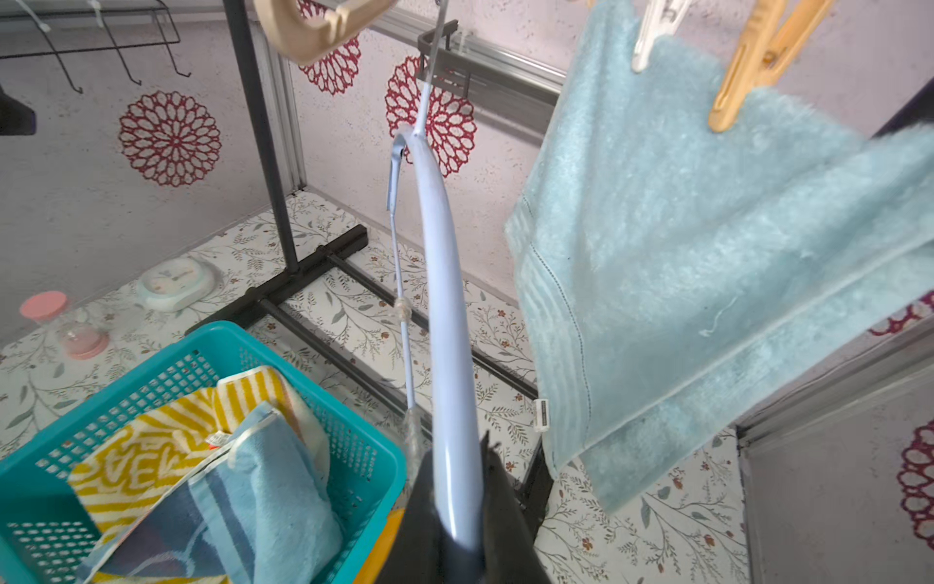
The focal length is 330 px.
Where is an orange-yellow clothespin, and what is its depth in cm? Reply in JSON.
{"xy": [766, 51], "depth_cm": 15.5}
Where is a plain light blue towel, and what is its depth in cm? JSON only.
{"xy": [708, 254], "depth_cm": 17.1}
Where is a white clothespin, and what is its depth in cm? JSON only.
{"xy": [650, 29], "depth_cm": 21.7}
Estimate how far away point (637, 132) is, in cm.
23.4
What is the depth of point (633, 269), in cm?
23.1
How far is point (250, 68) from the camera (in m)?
0.412
